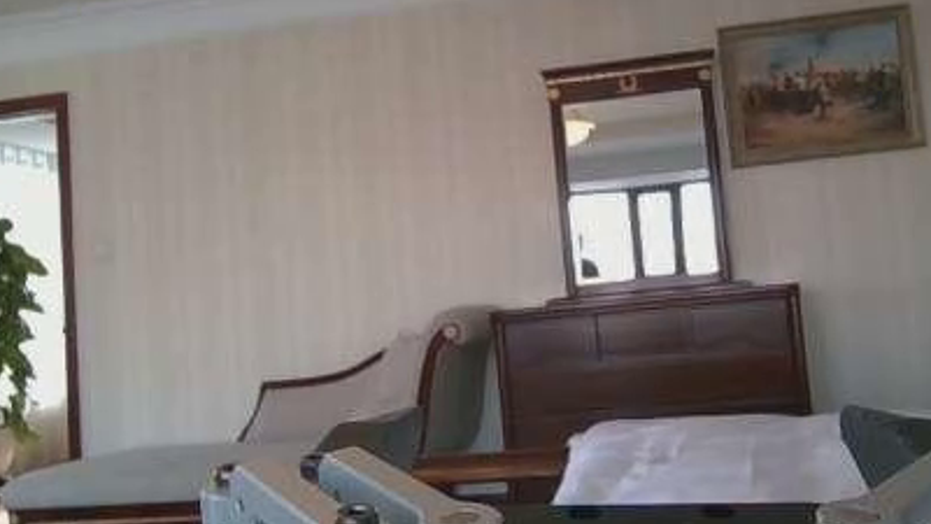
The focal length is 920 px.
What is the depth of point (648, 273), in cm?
381.1
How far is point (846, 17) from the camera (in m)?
3.785
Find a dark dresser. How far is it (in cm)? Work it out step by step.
Pixel: (685, 352)
Edge pixels: (500, 379), (801, 347)
Size in pixels = √((801 − 500)² + (379 − 347)²) = 303 px
Actual size ≈ 110.5 cm
Depth = focal length × actual size ÷ size in pixels = 920 × 110.5 ÷ 303 = 335.5 cm
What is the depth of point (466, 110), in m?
3.991
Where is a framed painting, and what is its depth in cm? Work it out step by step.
Pixel: (815, 85)
Edge pixels: (724, 98), (916, 75)
Size in pixels = √((916 − 724)² + (98 − 75)²) = 193 px
Actual size ≈ 78.2 cm
Depth = focal length × actual size ÷ size in pixels = 920 × 78.2 ÷ 193 = 372.8 cm
